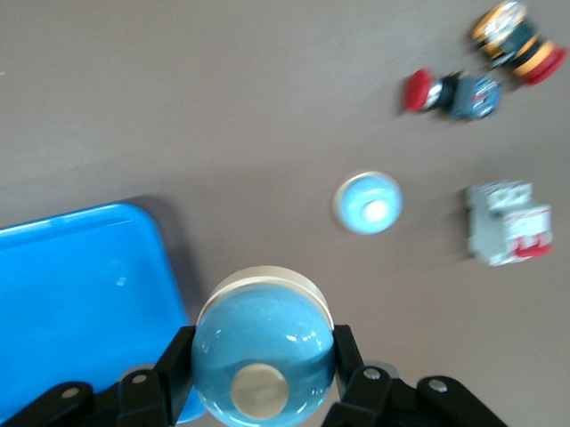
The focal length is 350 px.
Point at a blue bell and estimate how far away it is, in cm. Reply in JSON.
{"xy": [264, 347], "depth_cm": 11.9}
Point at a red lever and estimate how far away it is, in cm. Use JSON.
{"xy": [534, 250], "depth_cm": 31.2}
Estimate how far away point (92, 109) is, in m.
0.337
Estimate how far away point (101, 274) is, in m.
0.373
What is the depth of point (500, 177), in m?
0.365
